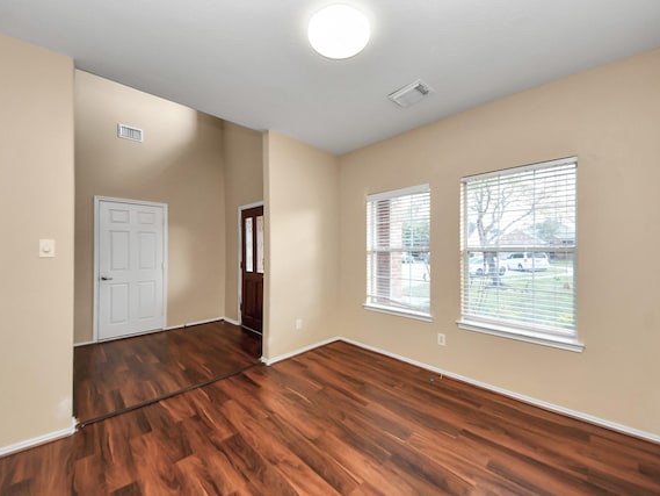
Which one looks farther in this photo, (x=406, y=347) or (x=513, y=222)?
(x=406, y=347)

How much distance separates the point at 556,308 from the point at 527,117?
1.57 metres

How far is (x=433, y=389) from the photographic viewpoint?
8.04ft

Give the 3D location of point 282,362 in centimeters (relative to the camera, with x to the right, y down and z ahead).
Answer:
(-54, 130, 303)

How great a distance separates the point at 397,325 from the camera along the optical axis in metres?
3.12

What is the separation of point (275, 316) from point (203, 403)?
108 cm

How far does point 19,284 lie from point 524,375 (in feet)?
12.2

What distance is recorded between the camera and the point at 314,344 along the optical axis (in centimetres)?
349

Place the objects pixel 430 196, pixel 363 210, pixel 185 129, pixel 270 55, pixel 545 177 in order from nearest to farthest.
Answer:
pixel 270 55, pixel 545 177, pixel 430 196, pixel 363 210, pixel 185 129

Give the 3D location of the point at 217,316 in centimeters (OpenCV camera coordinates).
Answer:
(-203, 123, 482)

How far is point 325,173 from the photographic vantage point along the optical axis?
365 cm

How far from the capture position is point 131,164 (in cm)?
397

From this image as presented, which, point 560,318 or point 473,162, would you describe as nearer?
point 560,318

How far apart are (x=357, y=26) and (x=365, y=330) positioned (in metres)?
3.03

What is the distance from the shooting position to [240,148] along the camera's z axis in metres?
4.50

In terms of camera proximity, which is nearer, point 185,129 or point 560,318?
point 560,318

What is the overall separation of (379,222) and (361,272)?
2.27ft

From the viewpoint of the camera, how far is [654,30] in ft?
5.40

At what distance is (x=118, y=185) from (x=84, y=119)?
926mm

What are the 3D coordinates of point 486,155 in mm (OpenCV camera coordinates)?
(1421, -843, 2456)

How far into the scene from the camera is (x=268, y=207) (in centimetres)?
303

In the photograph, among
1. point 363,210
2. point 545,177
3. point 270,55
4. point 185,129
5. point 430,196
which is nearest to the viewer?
point 270,55

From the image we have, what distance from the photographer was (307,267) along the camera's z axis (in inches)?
135
